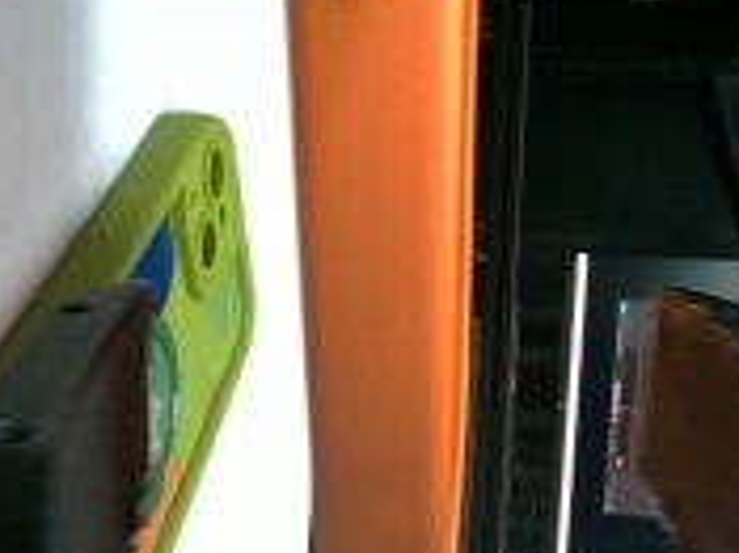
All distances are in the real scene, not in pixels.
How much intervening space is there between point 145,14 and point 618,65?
5.146 ft

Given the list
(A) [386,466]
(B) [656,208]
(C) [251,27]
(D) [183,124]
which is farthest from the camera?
(B) [656,208]

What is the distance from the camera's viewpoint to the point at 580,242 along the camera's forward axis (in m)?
1.526

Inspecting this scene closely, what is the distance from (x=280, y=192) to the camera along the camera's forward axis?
0.332 meters

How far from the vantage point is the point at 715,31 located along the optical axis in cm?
166.2

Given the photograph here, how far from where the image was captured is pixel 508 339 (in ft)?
3.809

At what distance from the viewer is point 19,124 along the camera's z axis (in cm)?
15.4

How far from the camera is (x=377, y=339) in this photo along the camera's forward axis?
0.239 ft

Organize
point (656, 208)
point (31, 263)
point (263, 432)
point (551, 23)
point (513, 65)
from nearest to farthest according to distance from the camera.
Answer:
1. point (31, 263)
2. point (263, 432)
3. point (513, 65)
4. point (656, 208)
5. point (551, 23)

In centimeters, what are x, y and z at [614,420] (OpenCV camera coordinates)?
(40.9, 24.2, 157.4)

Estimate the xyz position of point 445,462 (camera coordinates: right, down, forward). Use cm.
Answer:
(0.6, 1.5, 7.3)

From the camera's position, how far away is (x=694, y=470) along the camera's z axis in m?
0.094

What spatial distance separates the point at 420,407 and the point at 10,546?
33 mm

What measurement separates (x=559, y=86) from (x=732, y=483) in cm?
165.0

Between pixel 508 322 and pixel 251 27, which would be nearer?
pixel 251 27

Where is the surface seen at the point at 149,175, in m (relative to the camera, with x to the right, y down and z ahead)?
(-0.048, -0.022, 0.197)

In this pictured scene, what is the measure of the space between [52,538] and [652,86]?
5.652ft

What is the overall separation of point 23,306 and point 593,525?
5.106 ft

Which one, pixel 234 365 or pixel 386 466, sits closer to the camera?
pixel 386 466

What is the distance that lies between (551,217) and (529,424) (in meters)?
0.386

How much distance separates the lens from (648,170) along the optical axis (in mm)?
1585

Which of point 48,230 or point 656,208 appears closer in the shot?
point 48,230

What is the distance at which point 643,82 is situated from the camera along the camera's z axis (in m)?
1.667
